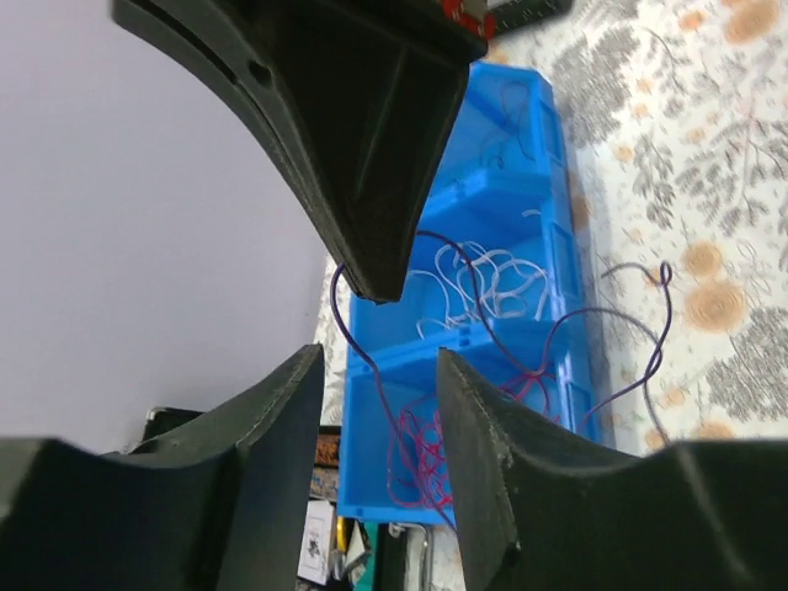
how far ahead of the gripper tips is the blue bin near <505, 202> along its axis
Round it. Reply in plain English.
Looking down the gripper's axis, the fingertips are behind the blue bin near <505, 202> by 30 centimeters.
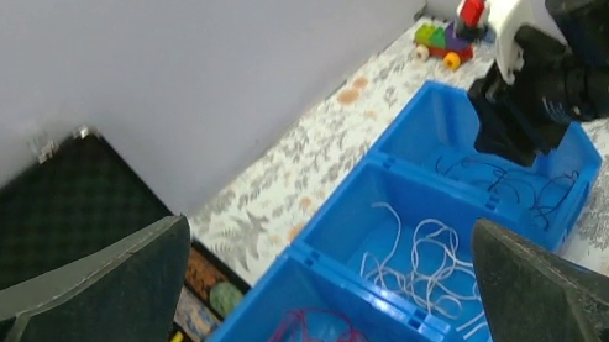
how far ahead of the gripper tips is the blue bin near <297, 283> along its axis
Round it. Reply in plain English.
Looking down the gripper's axis, the fingertips are behind the blue bin near <297, 283> by 18 centimeters.
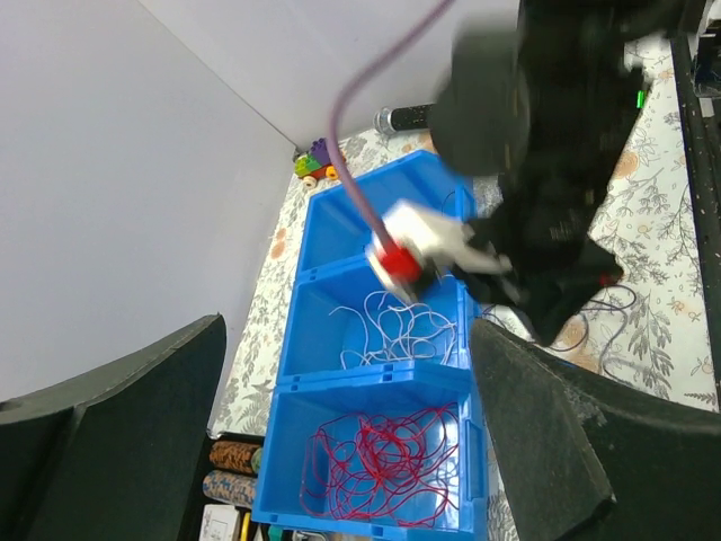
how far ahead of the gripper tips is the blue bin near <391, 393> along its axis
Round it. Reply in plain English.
Looking down the gripper's axis, the fingertips are behind the blue bin near <391, 393> by 13 centimeters.
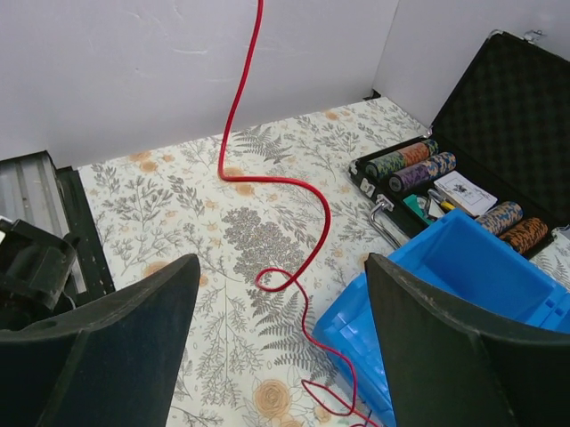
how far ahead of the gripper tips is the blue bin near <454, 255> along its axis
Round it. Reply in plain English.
Looking down the gripper's axis, the fingertips are behind the blue bin near <454, 255> by 19 centimeters.
